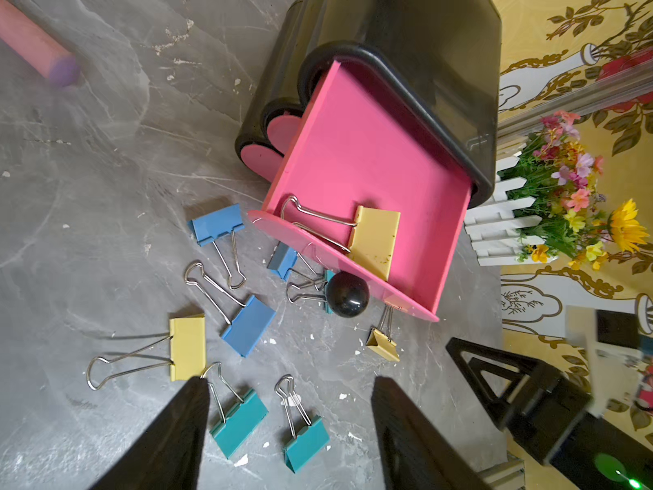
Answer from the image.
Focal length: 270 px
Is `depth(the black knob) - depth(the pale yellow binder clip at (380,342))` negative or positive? negative
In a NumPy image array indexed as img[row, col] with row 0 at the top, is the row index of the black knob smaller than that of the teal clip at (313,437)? yes
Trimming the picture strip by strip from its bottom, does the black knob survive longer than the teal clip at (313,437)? yes
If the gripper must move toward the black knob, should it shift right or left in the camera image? right
